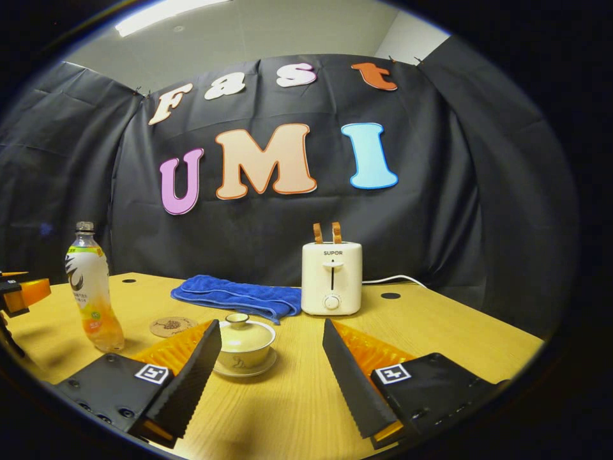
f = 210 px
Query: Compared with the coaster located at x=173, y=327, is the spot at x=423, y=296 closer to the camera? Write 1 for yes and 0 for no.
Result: 0
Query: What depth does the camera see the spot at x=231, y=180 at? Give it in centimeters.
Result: 78cm.
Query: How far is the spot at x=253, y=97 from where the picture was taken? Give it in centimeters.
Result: 80cm.
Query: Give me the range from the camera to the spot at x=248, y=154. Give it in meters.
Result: 0.77m.
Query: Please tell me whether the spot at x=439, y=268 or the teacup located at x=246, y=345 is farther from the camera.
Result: The spot at x=439, y=268.
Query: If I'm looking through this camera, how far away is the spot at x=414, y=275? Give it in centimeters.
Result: 69cm.
